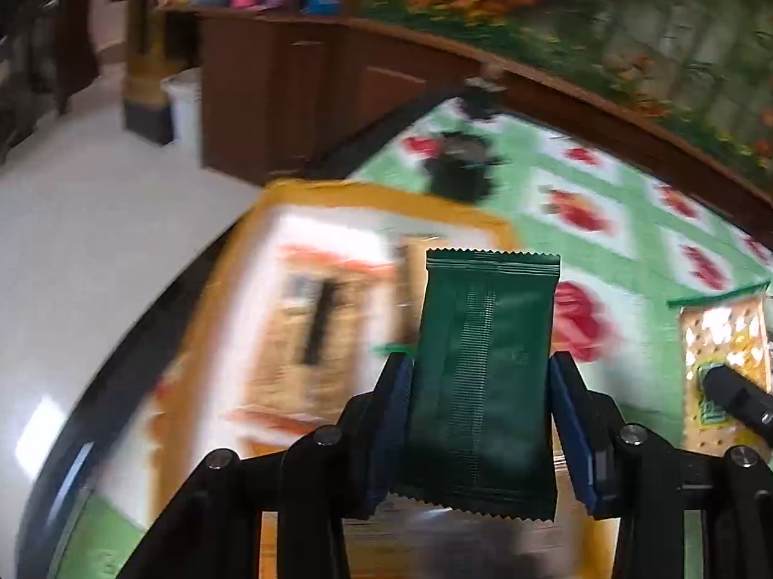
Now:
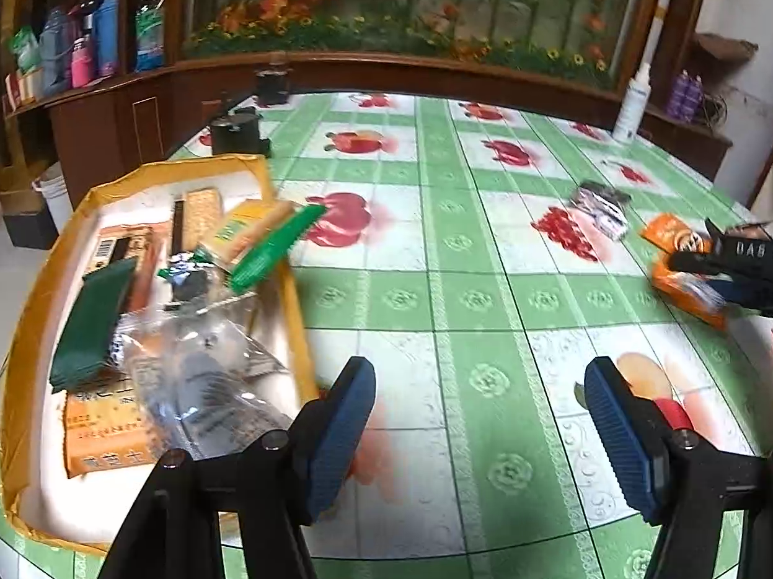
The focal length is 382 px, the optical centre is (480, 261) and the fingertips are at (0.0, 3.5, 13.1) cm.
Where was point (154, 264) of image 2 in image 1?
[364, 319]
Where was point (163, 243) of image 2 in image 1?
[376, 295]
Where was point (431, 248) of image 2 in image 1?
[657, 383]
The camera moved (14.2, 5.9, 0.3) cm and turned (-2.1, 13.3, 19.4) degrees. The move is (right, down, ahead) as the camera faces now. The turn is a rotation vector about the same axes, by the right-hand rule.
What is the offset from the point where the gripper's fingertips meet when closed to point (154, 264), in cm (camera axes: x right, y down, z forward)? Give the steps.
Same point in image 1: (364, 319)
Lens distortion: too large to triangulate
Estimated depth: about 19.7 cm
Right of the camera: about -23.1 cm
Down from the camera: about 0.2 cm
From the fingertips = (right, down, depth) - fingertips = (-23.1, 0.2, 19.7) - (0.0, 3.5, 13.1) = (-23.1, -3.3, 6.6) cm
If I closed now, would that point be between the fingertips? no
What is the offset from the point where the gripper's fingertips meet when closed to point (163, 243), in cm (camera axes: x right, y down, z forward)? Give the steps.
Same point in image 1: (376, 295)
Lens distortion: too large to triangulate
Estimated depth: about 20.9 cm
Right of the camera: about -23.3 cm
Down from the camera: about -1.3 cm
From the fingertips = (right, down, depth) - fingertips = (-23.3, -1.3, 20.9) - (0.0, 3.5, 13.1) = (-23.3, -4.8, 7.8) cm
If I closed now, would that point be between the fingertips? no
